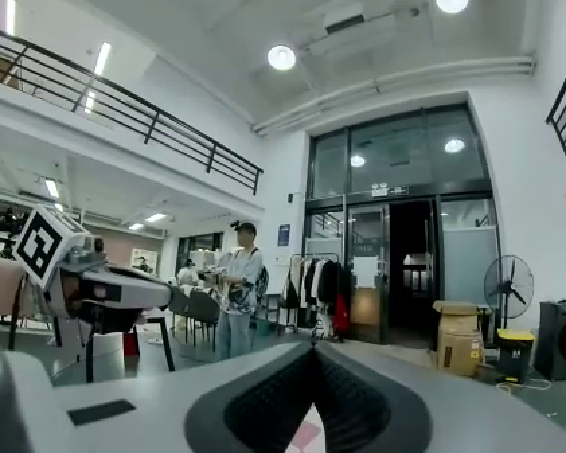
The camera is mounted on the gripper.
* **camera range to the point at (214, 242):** 586 cm
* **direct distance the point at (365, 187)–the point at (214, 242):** 433 cm
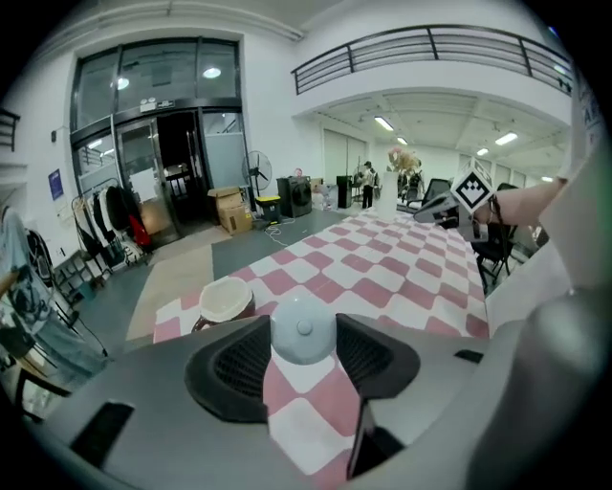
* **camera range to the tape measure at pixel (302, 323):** 10 cm
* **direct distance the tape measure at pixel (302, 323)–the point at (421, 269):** 42 cm
